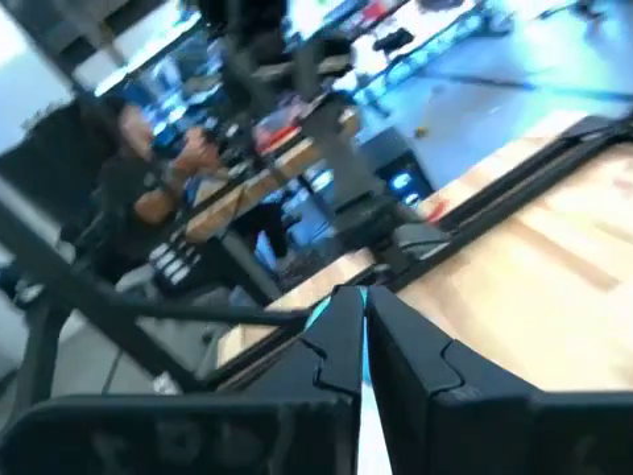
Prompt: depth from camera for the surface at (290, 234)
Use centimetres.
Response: 222.0 cm

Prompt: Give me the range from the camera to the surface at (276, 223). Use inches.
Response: 84.1 in

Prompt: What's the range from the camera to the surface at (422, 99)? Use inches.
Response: 150.4 in

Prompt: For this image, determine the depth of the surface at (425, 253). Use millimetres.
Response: 615 mm

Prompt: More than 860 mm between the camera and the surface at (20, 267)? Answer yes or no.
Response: no

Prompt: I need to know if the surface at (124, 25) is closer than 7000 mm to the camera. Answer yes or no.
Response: yes

